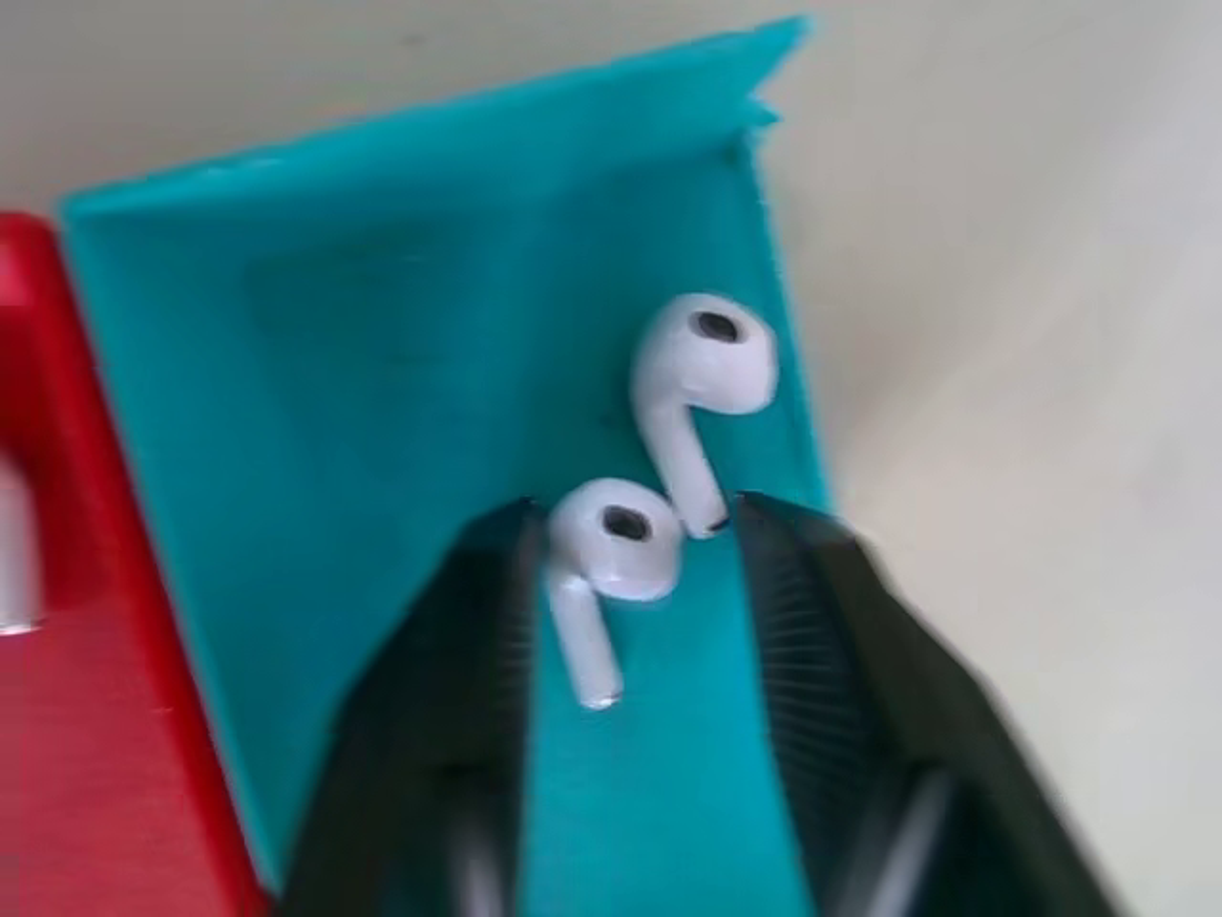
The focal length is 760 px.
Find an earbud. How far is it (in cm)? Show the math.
Location: (707, 354)
Opposite edges: (664, 485), (732, 302)
Size in the image = sqrt((732 - 664)**2 + (485 - 302)**2) = 195 px
True size ~ 2.6 cm
Distance = focal length * true size / size in the image = 760 * 2.6 / 195 = 10.1 cm
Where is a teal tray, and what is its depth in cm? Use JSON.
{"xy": [516, 249], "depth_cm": 9.8}
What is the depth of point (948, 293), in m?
0.108
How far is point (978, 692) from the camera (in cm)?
6.4
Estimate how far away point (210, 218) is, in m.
0.076
